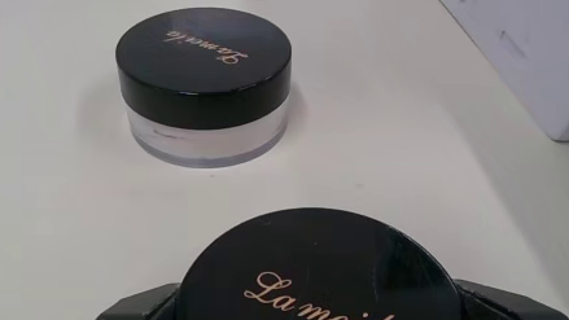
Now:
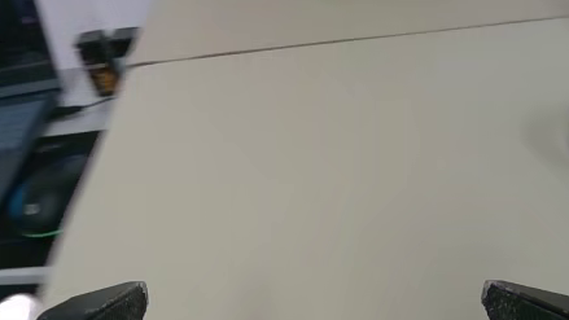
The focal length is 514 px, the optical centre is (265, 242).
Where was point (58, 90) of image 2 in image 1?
out of view
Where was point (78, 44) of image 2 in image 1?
out of view
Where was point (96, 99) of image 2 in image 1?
out of view
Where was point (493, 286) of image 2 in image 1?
on the gripper
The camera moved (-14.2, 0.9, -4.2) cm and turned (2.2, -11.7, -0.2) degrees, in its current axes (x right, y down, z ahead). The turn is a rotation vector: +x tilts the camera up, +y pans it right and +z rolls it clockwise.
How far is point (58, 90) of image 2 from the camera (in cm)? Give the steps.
In image 1: out of view, so can't triangulate
Estimated depth ≈ 67.5 cm
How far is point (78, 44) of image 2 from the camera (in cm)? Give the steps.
In image 1: out of view, so can't triangulate
Estimated depth ≈ 66.7 cm
